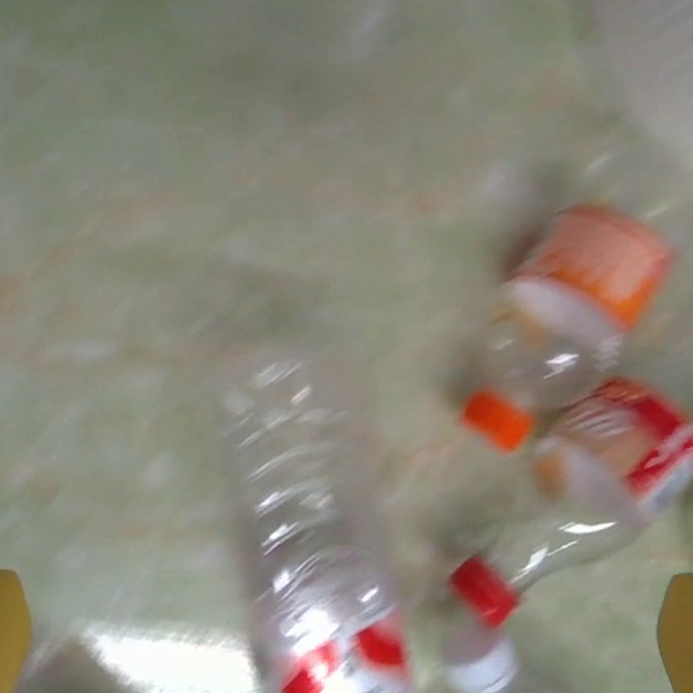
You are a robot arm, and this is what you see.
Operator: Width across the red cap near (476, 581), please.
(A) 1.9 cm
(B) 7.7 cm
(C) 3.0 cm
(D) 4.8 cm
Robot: (A)
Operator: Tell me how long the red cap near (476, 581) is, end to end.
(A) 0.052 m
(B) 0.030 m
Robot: (B)
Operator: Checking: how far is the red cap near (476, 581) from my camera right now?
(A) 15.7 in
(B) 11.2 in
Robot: (B)
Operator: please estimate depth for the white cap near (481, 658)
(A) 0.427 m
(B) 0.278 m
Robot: (B)
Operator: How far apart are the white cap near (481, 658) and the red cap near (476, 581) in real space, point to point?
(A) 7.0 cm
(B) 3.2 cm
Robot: (B)
